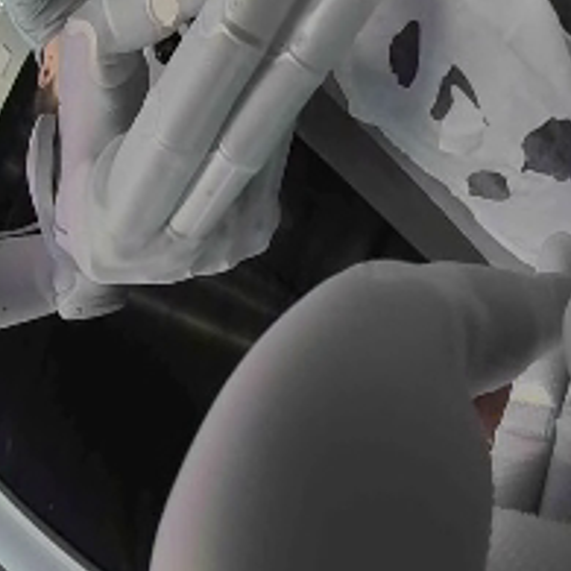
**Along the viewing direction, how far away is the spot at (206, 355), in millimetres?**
Depth: 1287 millimetres.

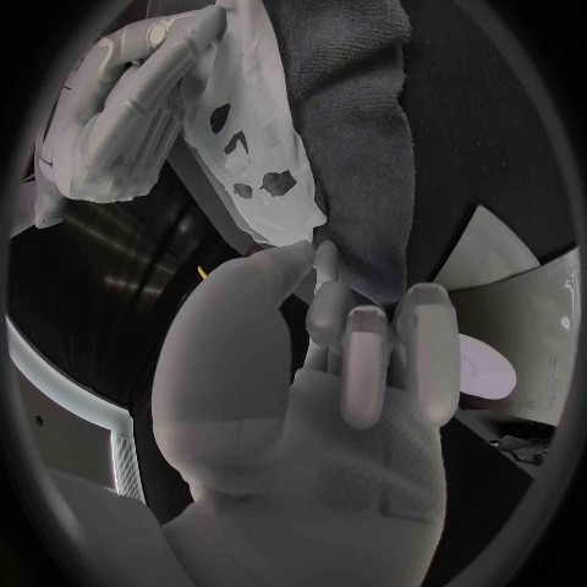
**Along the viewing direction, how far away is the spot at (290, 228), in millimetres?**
Depth: 168 millimetres.

